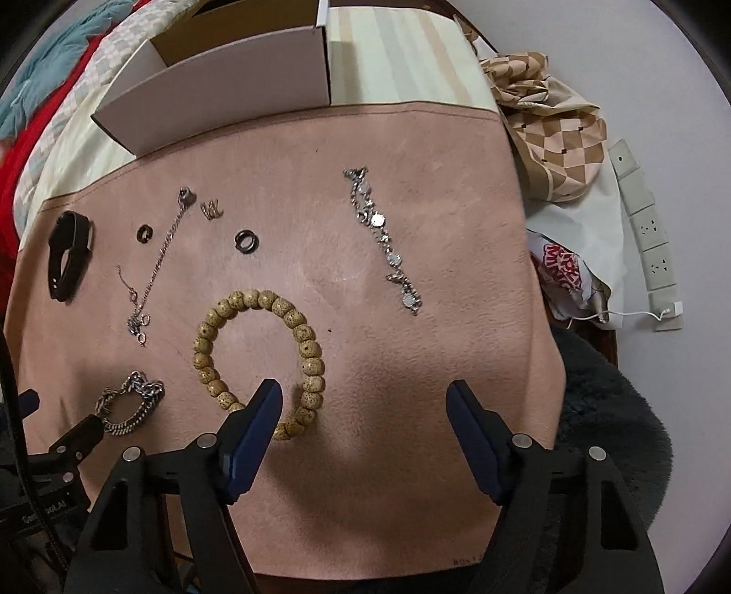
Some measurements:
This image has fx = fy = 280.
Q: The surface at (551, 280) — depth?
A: 478 mm
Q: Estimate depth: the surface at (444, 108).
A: 162 mm
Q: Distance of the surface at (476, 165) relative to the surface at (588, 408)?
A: 198 mm
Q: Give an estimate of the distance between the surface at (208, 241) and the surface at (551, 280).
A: 577 mm
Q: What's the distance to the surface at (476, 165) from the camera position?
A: 156 mm
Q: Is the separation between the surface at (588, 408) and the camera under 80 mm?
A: no
